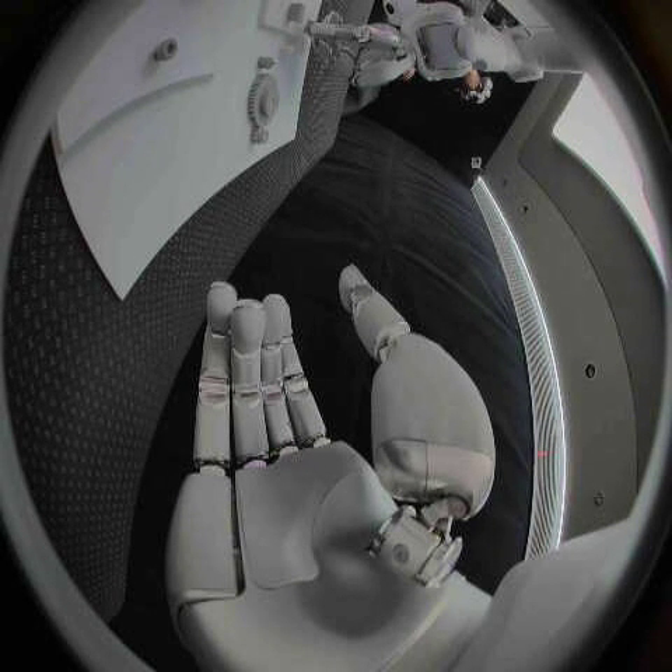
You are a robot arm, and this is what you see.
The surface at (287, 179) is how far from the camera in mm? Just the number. 385
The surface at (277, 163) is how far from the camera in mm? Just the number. 305
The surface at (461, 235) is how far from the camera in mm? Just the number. 1444
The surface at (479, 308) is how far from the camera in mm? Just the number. 1103
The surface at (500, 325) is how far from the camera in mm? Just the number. 1115
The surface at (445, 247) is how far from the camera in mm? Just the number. 1264
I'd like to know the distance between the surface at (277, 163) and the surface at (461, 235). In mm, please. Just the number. 1815
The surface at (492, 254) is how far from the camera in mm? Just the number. 1560
